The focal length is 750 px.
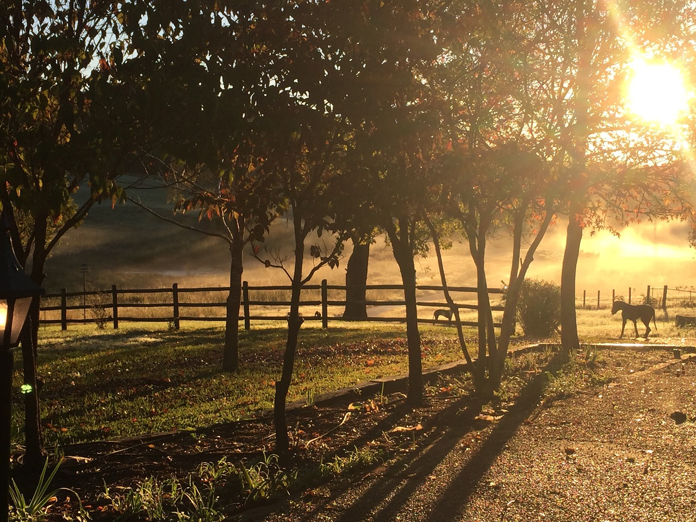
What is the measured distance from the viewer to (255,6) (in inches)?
256

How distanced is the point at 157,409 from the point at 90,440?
1.87m

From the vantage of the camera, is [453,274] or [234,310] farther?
[453,274]

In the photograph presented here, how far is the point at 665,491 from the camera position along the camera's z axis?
5855 mm

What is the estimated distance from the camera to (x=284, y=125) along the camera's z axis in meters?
6.27

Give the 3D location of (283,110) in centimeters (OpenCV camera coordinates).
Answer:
(-55, -128, 639)

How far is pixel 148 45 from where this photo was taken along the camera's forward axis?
19.1ft

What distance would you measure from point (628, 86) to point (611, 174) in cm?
198

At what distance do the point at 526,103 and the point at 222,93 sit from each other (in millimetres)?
5561

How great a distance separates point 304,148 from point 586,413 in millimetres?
4716

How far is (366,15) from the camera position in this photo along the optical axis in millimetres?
7078

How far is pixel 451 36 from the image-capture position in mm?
8281

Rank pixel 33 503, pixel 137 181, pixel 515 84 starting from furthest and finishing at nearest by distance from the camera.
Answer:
pixel 515 84 > pixel 137 181 > pixel 33 503

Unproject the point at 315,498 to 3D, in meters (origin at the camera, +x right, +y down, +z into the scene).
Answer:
(-0.25, 1.77, 5.64)

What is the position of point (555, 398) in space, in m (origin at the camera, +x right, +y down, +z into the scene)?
(2.76, 1.83, 10.02)

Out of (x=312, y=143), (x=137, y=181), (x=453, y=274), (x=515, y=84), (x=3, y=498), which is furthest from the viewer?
(x=453, y=274)

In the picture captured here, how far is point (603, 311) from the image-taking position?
128 feet

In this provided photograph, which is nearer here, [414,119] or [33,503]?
[33,503]

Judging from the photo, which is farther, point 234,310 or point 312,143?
point 234,310

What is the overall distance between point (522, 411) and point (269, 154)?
15.1 feet

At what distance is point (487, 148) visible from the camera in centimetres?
1005

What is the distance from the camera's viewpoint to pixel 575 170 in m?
11.6

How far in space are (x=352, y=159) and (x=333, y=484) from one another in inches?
115
